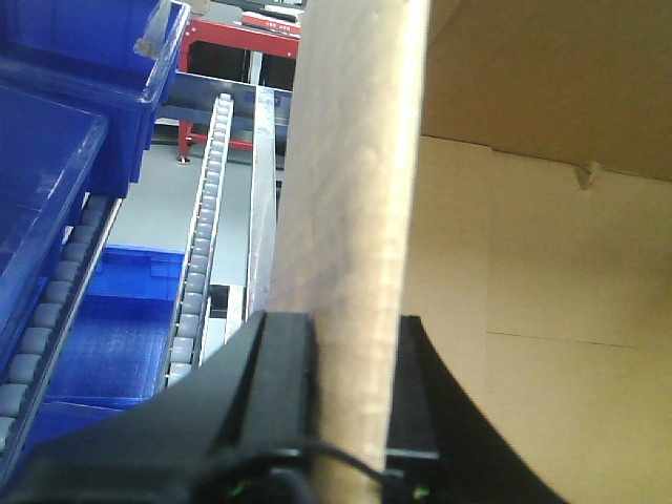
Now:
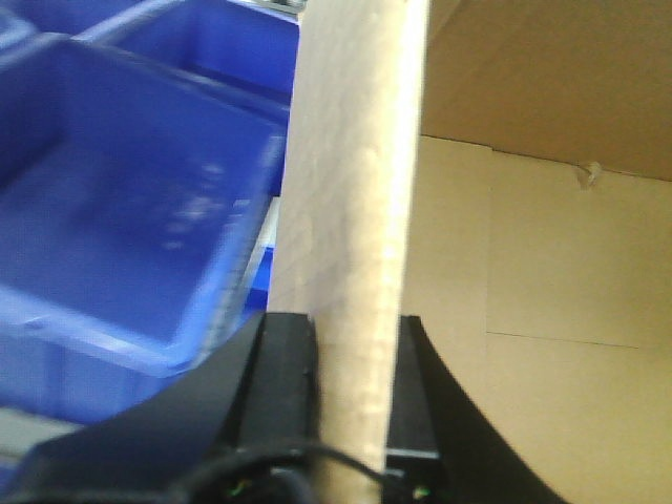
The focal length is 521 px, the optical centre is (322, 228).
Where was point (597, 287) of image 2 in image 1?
[597, 287]
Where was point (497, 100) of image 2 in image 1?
[496, 99]
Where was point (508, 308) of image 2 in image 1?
[508, 308]
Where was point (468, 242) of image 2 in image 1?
[468, 242]
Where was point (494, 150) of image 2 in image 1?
[493, 150]
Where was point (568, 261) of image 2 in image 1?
[568, 261]
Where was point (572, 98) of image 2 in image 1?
[572, 97]
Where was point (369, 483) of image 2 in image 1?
moved
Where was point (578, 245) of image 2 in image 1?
[577, 245]
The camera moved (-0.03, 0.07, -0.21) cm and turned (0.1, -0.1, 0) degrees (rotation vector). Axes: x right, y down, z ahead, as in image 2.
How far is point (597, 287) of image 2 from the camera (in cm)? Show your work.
Match in image 1: (597, 287)
Lens distortion: small
With the camera's turn undone = (597, 287) rotated by (-0.1, 0.1, 0) degrees = (598, 288)
Disparity in x = 598 − 597 = 1 px, too small to triangulate
Depth by eye ≈ 36.7 cm
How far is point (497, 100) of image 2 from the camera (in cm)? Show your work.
Match in image 1: (496, 99)
Lens distortion: small
With the camera's turn undone = (496, 99) rotated by (-0.1, 0.1, 0) degrees = (497, 100)
Disparity in x = 497 − 497 = 0 px, too small to triangulate
Depth by eye ≈ 31.1 cm
